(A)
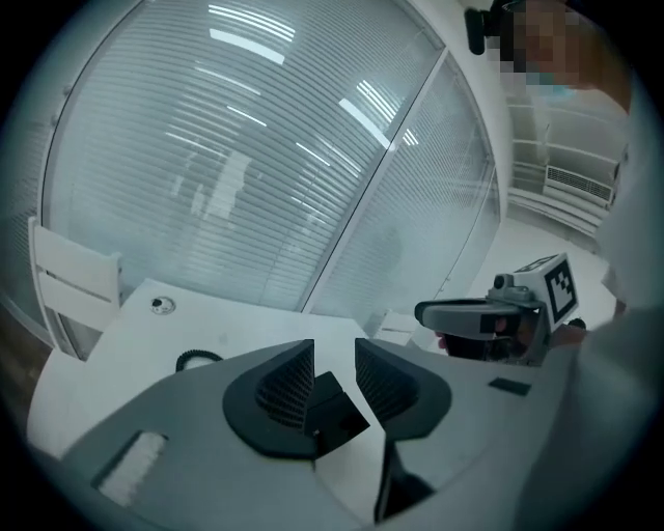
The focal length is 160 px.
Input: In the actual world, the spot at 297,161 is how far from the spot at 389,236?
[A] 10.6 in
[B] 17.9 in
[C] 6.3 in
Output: [B]
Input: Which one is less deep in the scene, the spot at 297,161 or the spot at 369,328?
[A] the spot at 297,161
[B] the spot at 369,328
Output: [A]
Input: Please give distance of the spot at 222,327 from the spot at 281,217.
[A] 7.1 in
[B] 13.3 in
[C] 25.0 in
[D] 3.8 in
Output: [B]
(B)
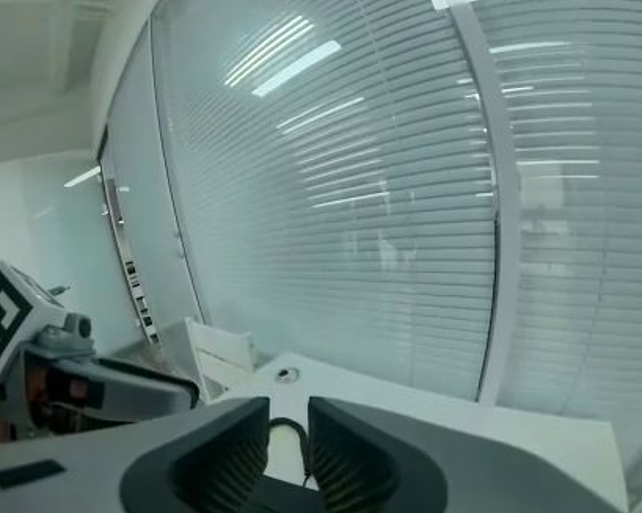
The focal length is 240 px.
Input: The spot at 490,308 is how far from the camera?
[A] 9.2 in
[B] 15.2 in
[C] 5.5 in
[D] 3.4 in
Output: [B]
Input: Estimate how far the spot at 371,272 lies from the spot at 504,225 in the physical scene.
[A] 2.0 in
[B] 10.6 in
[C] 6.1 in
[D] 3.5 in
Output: [B]
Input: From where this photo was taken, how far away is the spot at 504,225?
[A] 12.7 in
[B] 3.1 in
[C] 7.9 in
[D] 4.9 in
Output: [A]
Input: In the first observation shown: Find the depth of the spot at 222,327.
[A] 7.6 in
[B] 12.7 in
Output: [B]
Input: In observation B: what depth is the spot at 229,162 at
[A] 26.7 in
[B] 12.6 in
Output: [A]
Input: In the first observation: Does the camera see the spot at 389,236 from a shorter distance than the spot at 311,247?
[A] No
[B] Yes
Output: [A]
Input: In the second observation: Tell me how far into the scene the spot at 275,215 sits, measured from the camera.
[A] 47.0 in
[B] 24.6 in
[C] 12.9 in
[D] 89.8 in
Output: [B]
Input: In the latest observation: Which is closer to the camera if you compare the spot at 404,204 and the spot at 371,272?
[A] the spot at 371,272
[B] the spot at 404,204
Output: [B]
